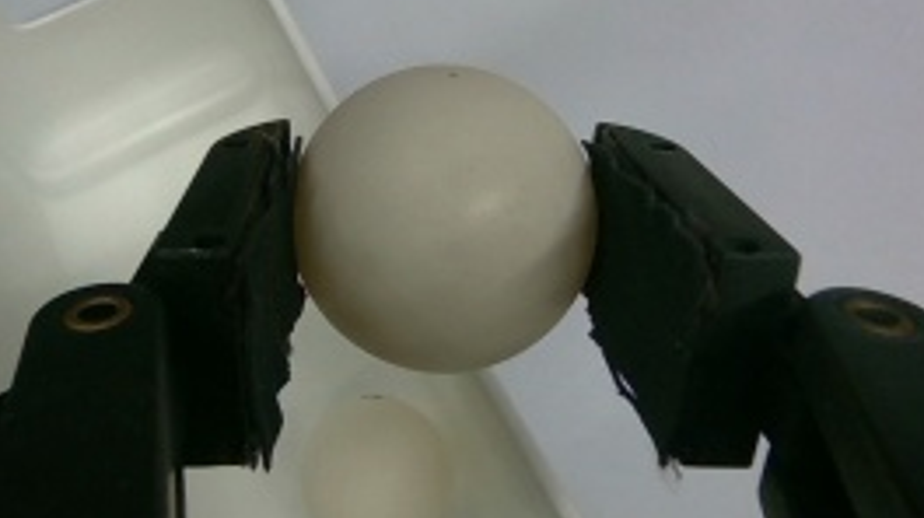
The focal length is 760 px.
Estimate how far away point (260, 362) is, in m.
0.080
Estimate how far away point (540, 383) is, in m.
0.229
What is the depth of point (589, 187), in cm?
9.6
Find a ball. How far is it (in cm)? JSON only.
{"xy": [446, 204], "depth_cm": 8.7}
